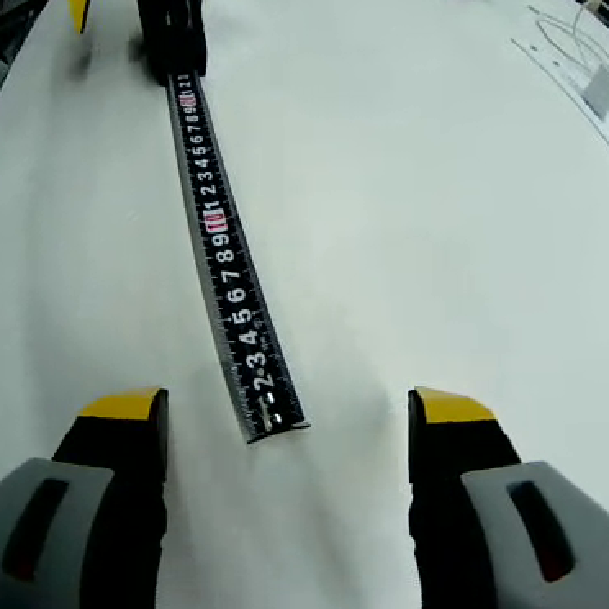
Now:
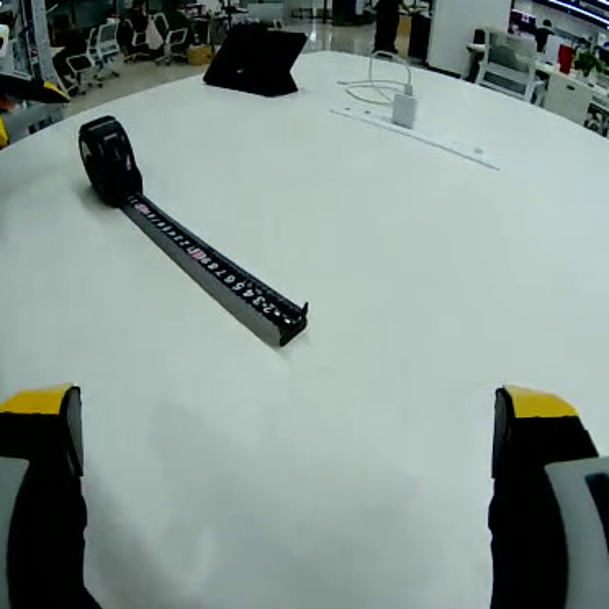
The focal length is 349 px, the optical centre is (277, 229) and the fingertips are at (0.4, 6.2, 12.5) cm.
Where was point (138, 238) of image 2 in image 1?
[165, 138]
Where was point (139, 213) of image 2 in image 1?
[178, 107]
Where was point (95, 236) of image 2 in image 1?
[125, 120]
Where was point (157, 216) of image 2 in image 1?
[199, 119]
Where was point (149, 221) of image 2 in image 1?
[182, 124]
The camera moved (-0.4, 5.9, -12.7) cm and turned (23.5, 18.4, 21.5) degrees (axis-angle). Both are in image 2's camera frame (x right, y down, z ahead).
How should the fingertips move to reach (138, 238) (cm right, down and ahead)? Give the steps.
In image 1: (165, 138)
Lens distortion: small
Corrected for the turn = (165, 138) rotated by (-23.5, -18.4, -21.5) degrees = (19, 359)
Shift in y = 359 − 238 = 121 px
Pixels from centre = 359 − 229 = 130 px
Depth = (focal length × move down − pixels from centre × move ahead) / shift = (349 × 5.9 − 130 × (-12.7)) / 121 = (2059.1 − (-1651)) / 121 = 3710.1 / 121 = 30.7 cm
Right of the camera ≈ -13.0 cm
Down from the camera ≈ 0.8 cm
From the fingertips = (right, down, depth) − fingertips = (-13.0, 0.8, 30.7) − (0.4, 6.2, 12.5) = (-13.4, -5.4, 18.2) cm
Between the fingers? no
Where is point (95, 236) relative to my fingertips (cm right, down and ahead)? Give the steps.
In image 1: (125, 120)
Lens distortion: noticeable, but triangulation still works here
Corrected for the turn = (125, 120) rotated by (-23.5, -18.4, -21.5) degrees = (-42, 359)
Shift in x = -42 − 95 = -137 px
Pixels from centre = -42 − 277 = -319 px
Depth = (focal length × move right − pixels from centre × move ahead) / shift = (349 × (-0.4) − (-319) × (-12.7)) / (-137) = (-139.6 − 4051.3) / (-137) = -4190.9 / (-137) = 30.6 cm
Right of the camera ≈ -17.6 cm
Down from the camera ≈ 0.6 cm
From the fingertips = (right, down, depth) − fingertips = (-17.6, 0.6, 30.6) − (0.4, 6.2, 12.5) = (-18.0, -5.6, 18.1) cm
Between the fingers? no
